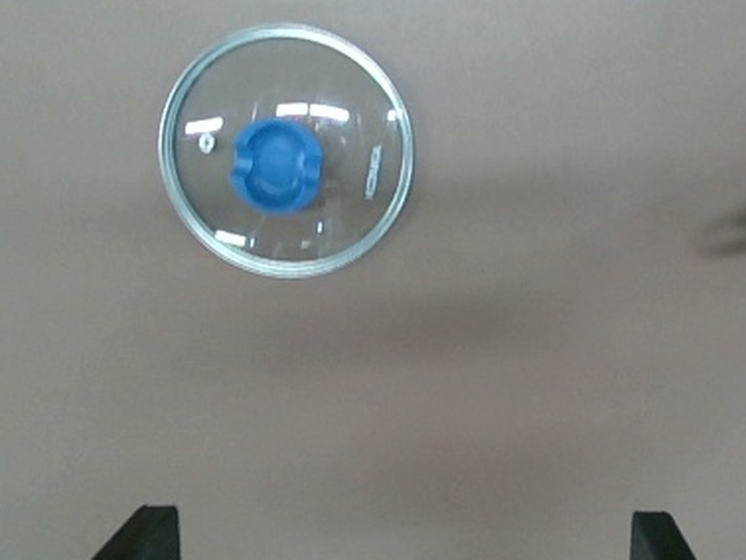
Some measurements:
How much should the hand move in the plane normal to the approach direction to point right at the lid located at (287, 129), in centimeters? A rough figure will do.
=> 10 cm to the left and 10 cm up
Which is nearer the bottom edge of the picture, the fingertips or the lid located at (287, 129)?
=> the fingertips
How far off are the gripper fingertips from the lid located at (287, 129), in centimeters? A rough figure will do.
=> 36 cm
